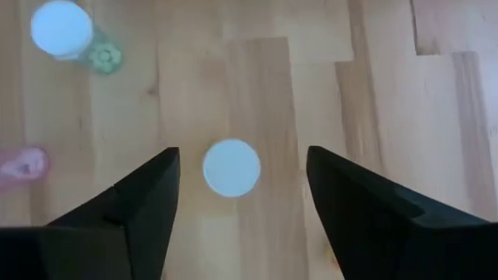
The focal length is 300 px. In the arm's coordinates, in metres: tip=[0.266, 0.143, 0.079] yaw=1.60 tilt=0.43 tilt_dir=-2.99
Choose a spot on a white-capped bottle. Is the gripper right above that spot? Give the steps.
White-capped bottle: at (232, 168)
Going straight down, the gripper lands at: (247, 155)
Gap right in the image ≈ -0.007 m
Gap up in the image ≈ -0.006 m
Image right, in the arm's axes = (cos(yaw), sin(yaw)) = (cos(1.60), sin(1.60)) = (-0.029, 1.000)
Image up, in the arm's axes = (-sin(yaw), cos(yaw)) = (-1.000, -0.029)
Move = gap right × image right + gap up × image up = -0.007 × (-0.029, 1.000) + (-0.006) × (-1.000, -0.029) = (0.006, -0.007) m
Goal = tip + move = (0.266, 0.143) + (0.006, -0.007) = (0.272, 0.136) m
Length of the move = √(0.006² + (-0.007)²) = 0.009 m
Lined up (within 0.02 m)? 0.009 < 0.02, so yes
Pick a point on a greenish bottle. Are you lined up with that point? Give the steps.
Greenish bottle: at (62, 29)
Going straight down, the gripper lands at: (247, 155)
Gap right in the image ≈ -0.086 m
Gap up in the image ≈ 0.058 m
Image right, in the arm's axes = (cos(yaw), sin(yaw)) = (cos(1.60), sin(1.60)) = (-0.029, 1.000)
Image up, in the arm's axes = (-sin(yaw), cos(yaw)) = (-1.000, -0.029)
Move = gap right × image right + gap up × image up = -0.086 × (-0.029, 1.000) + 0.058 × (-1.000, -0.029) = (-0.056, -0.088) m
Goal = tip + move = (0.266, 0.143) + (-0.056, -0.088) = (0.210, 0.055) m
Length of the move = √((-0.056)² + (-0.088)²) = 0.104 m
Lined up (within 0.02 m)? 0.104 ≥ 0.02, so no
